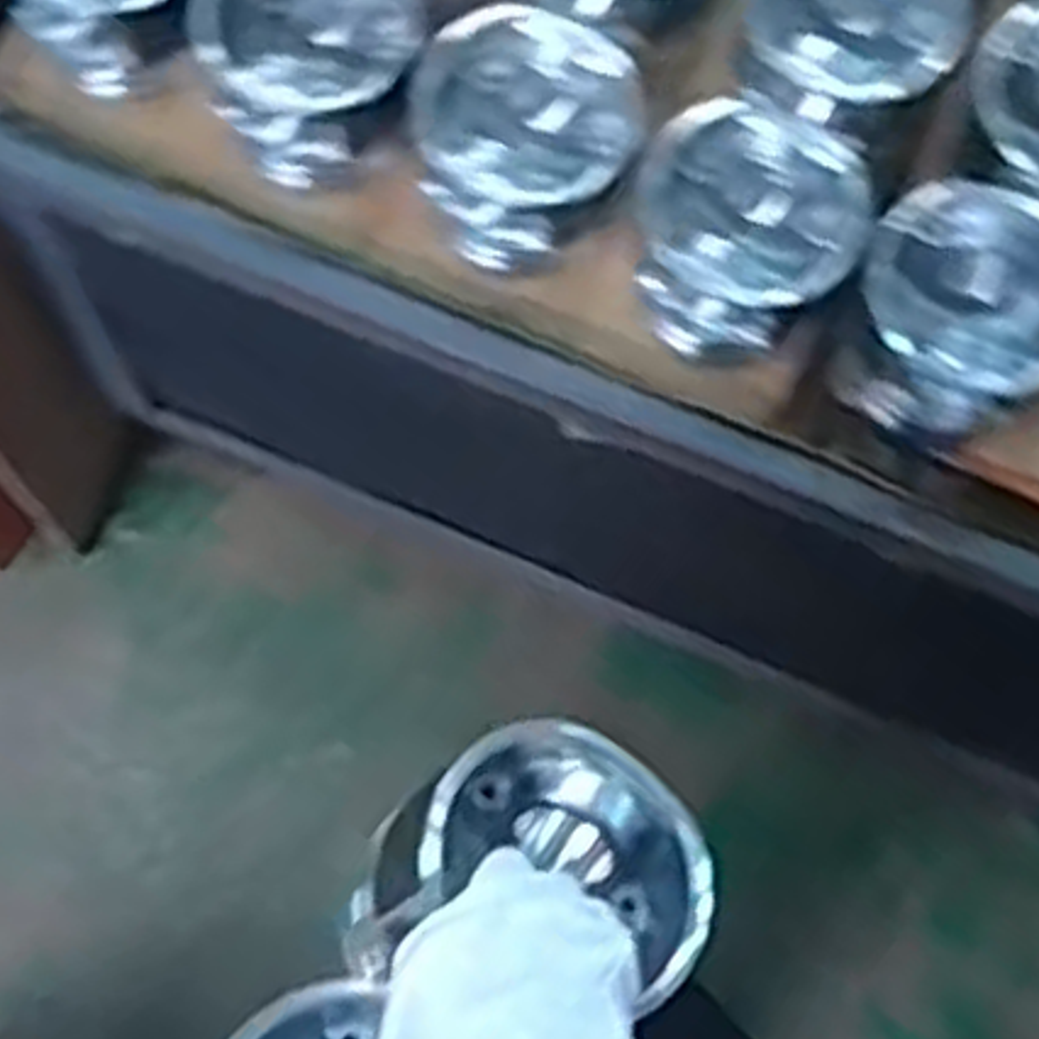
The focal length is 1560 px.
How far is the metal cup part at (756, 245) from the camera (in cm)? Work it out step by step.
Opposite edges: (741, 98), (741, 359)
Physical size ≈ 14.1 cm
Size in pixels = 359 - 98 = 261 px
Depth = focal length × physical size / size in pixels = 1560 × 14.1 / 261 = 84.3 cm
